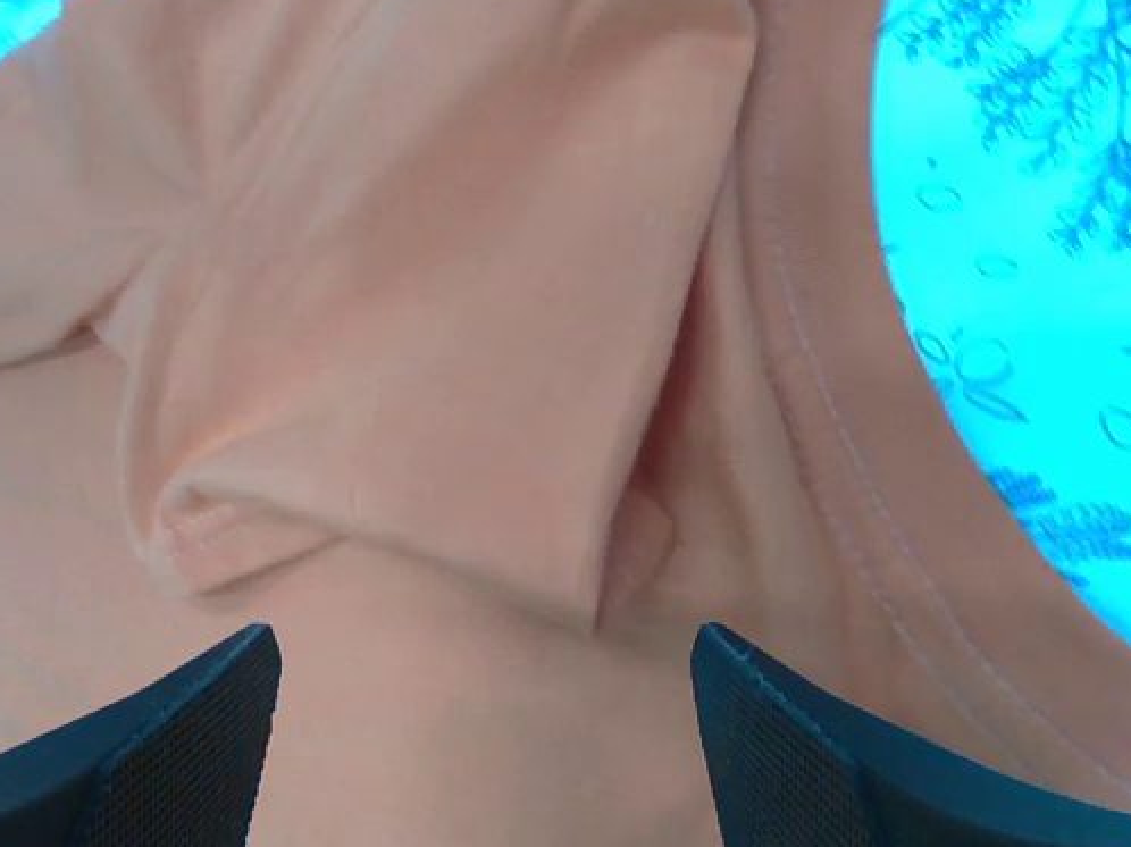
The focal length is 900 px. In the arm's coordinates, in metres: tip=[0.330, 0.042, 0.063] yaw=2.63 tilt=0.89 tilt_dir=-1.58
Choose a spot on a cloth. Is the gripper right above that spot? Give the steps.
Cloth: pixel (453, 325)
Going straight down, the gripper lands at: (559, 613)
Gap right in the image ≈ -0.028 m
Gap up in the image ≈ 0.056 m
Image right, in the arm's axes = (cos(yaw), sin(yaw)) = (cos(2.63), sin(2.63)) = (-0.872, 0.490)
Image up, in the arm's axes = (-sin(yaw), cos(yaw)) = (-0.490, -0.872)
Move = gap right · image right + gap up · image up = -0.028 · (-0.872, 0.490) + 0.056 · (-0.490, -0.872) = (-0.003, -0.063) m
Target = tip + move = (0.330, 0.042) + (-0.003, -0.063) = (0.327, -0.021) m
Length of the move = √((-0.003)² + (-0.063)²) = 0.063 m
Lined up (within 0.02 m)? 0.063 ≥ 0.02, so no
